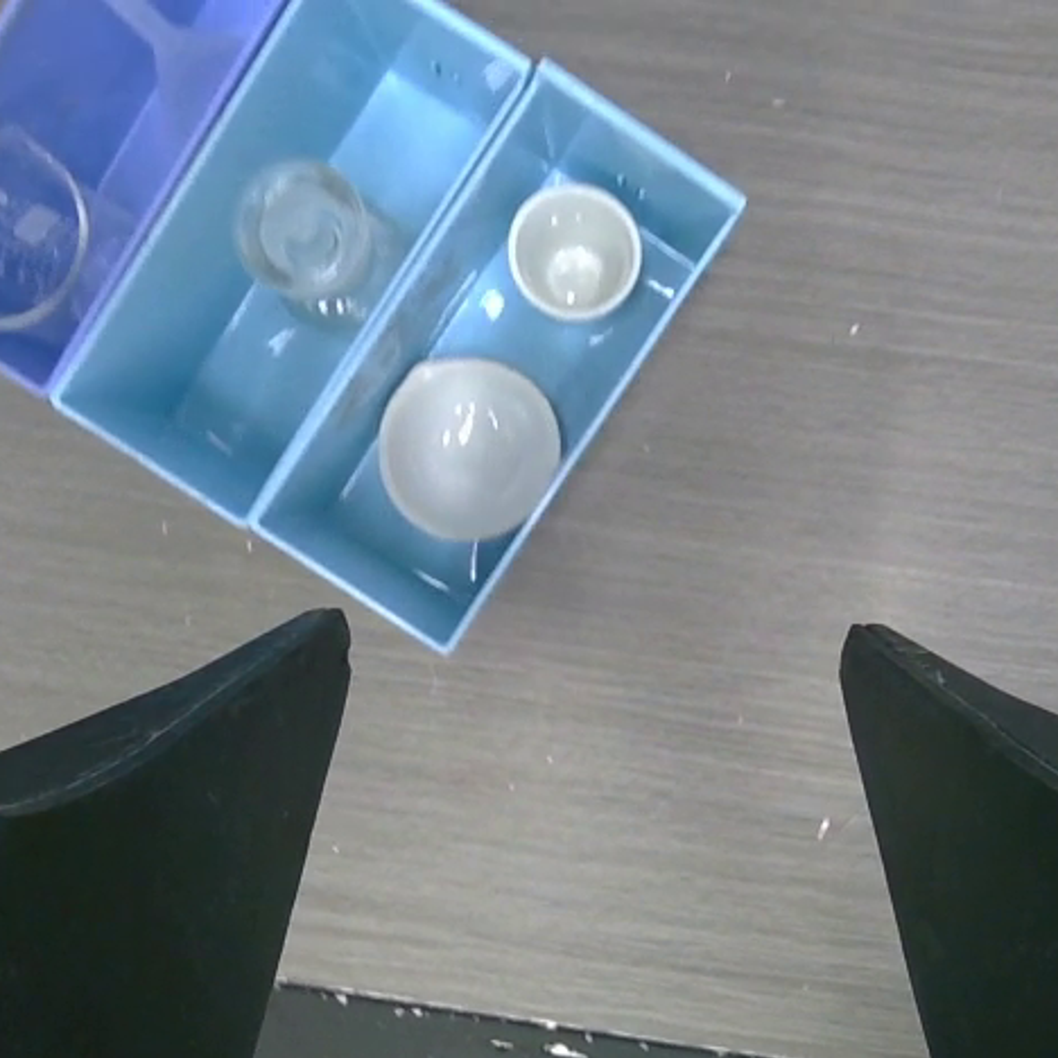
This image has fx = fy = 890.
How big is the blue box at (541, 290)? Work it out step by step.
Physical size ≈ 16.6 cm
Edge pixels: (346, 589), (647, 129)
Size in the image = sqrt((647 - 346)^2 + (589 - 129)^2) = 550 px
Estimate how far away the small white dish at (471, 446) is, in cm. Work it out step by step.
Physical size ≈ 6.5 cm
Edge pixels: (427, 529), (508, 367)
Size in the image = sqrt((508 - 427)^2 + (529 - 367)^2) = 181 px
Depth = focal length * physical size / size in the image = 890 * 6.5 / 181 = 32.0 cm
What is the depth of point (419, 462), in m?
0.32
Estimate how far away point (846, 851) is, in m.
0.35
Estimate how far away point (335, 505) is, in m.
0.34
